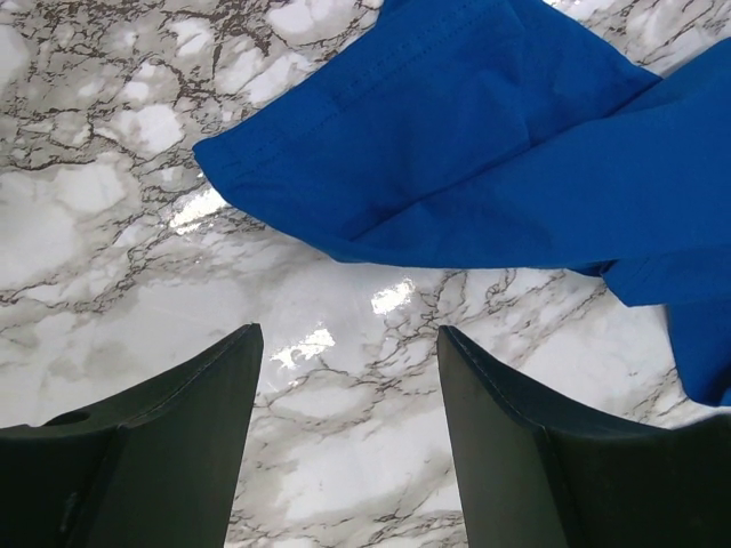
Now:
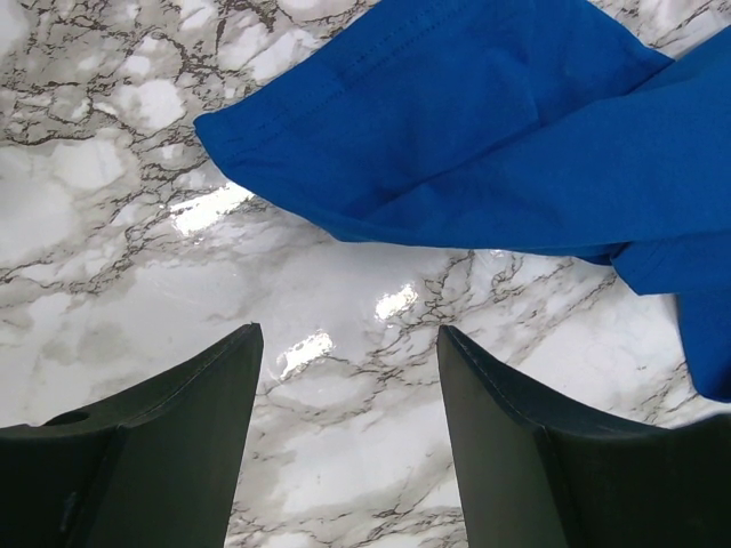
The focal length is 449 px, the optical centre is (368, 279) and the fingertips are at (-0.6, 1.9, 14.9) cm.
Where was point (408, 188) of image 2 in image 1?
[403, 207]
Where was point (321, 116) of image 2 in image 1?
[317, 138]
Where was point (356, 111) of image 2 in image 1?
[351, 133]
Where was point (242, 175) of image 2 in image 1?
[241, 198]
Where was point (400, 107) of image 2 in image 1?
[394, 129]
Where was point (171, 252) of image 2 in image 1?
[173, 271]
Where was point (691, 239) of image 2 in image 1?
[678, 253]
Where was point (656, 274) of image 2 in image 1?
[644, 287]
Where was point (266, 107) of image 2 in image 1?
[263, 131]
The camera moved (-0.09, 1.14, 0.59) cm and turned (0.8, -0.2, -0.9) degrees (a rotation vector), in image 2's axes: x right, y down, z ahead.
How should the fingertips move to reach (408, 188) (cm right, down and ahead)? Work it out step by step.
In image 1: (403, 207)
Lens distortion: small
Without the rotation = (403, 207) rotated by (-0.8, 0.2, 0.9) degrees = (406, 214)
Shift in y = 214 - 188 = 26 px
Pixels from centre = 214 - 279 = -65 px
Depth = (focal length * move down - pixels from centre * move ahead) / shift = (449 * 1.14 - (-65) * 0.59) / 26 = (511.86 - (-38.35)) / 26 = 550.21 / 26 = 21.2 cm
Right of the camera = (x - centre x) * depth / focal length = (408 - 368) * 21.2 / 449 = 1.9 cm
Down from the camera = (y - centre y) * depth / focal length = (188 - 279) * 21.2 / 449 = -4.3 cm
Offset = (right, down, depth) - fingertips = (1.9, -4.3, 21.2) - (-0.6, 1.9, 14.9) = (2.5, -6.2, 6.3) cm
Between the fingers? no
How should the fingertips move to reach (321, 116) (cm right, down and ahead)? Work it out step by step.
In image 1: (317, 138)
Lens distortion: small
Without the rotation = (317, 138) rotated by (-0.8, 0.2, 0.9) degrees = (321, 144)
Shift in y = 144 - 116 = 28 px
Pixels from centre = 144 - 279 = -135 px
Depth = (focal length * move down - pixels from centre * move ahead) / shift = (449 * 1.14 - (-135) * 0.59) / 28 = (511.86 - (-79.65)) / 28 = 591.51 / 28 = 21.1 cm
Right of the camera = (x - centre x) * depth / focal length = (321 - 368) * 21.1 / 449 = -2.2 cm
Down from the camera = (y - centre y) * depth / focal length = (116 - 279) * 21.1 / 449 = -7.7 cm
Offset = (right, down, depth) - fingertips = (-2.2, -7.7, 21.1) - (-0.6, 1.9, 14.9) = (-1.6, -9.6, 6.2) cm
Between the fingers? no
